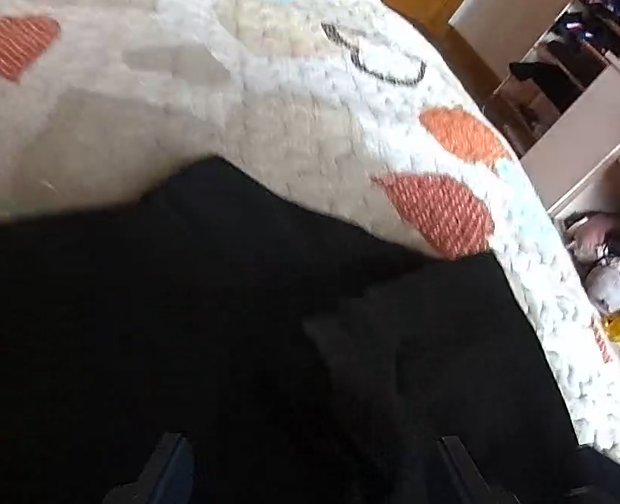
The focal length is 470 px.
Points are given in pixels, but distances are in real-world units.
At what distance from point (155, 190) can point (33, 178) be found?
5.7 cm

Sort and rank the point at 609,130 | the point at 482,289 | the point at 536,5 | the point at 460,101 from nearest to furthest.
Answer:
the point at 482,289, the point at 460,101, the point at 609,130, the point at 536,5

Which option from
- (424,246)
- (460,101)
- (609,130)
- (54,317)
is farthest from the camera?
(609,130)

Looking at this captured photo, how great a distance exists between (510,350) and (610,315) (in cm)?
132.3

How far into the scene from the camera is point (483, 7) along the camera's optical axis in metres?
2.602

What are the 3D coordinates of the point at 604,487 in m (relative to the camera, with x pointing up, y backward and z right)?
(-0.088, -0.142, 0.119)

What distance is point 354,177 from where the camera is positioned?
263 millimetres

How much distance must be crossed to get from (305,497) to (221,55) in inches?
10.90

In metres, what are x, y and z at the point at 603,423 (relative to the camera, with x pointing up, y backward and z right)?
(-0.100, -0.239, 0.187)

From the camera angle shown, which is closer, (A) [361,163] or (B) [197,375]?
(B) [197,375]

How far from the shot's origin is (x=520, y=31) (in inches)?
91.29

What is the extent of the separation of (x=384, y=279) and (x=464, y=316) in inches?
1.47

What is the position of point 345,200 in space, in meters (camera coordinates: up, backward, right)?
(0.028, -0.248, 0.019)

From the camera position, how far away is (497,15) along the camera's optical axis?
2492 mm

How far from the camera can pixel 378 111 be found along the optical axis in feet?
1.060

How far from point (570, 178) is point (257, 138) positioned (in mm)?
1521

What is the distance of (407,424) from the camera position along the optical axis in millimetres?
142

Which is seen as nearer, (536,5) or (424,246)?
(424,246)

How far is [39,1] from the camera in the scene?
263mm

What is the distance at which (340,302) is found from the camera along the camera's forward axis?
17.5 cm

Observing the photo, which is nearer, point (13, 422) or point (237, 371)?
point (13, 422)

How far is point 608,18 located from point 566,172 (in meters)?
0.829

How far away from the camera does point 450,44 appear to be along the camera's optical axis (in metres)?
2.741
